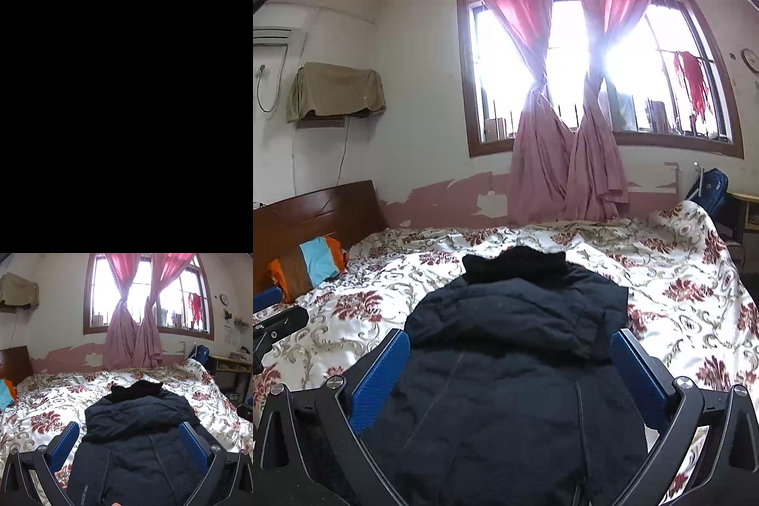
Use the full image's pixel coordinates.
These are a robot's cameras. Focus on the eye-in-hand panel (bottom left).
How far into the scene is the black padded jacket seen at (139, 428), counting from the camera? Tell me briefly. 0.35 m from the camera.
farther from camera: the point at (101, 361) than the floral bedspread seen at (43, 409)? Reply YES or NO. YES
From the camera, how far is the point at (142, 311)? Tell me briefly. I'd estimate 1.30 m.
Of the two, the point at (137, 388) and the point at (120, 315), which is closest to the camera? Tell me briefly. The point at (137, 388) is nearer the lens.
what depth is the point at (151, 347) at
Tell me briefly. 1.30 m.
